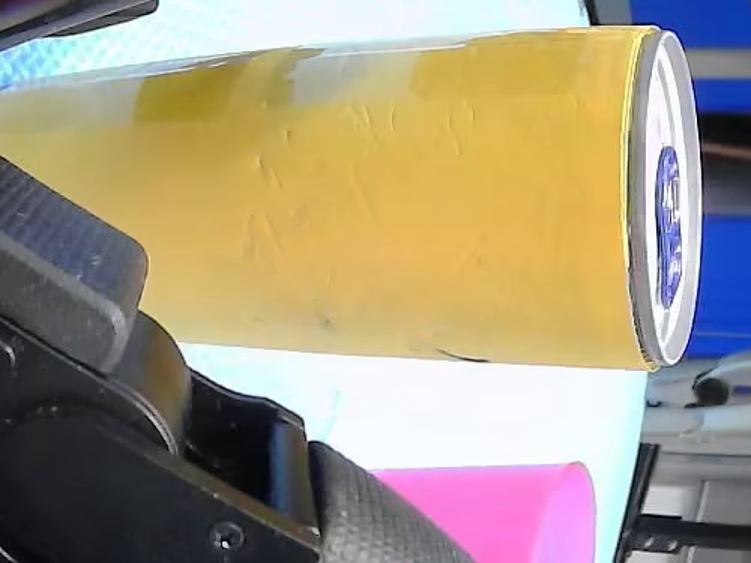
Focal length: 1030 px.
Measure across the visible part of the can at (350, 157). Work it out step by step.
Actual size: about 4.9 cm
Edges: (350, 50), (350, 353)
Size in the image = 353 - 50 = 303 px
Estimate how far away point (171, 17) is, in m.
0.241
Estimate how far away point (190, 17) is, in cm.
24.7
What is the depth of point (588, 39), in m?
0.144
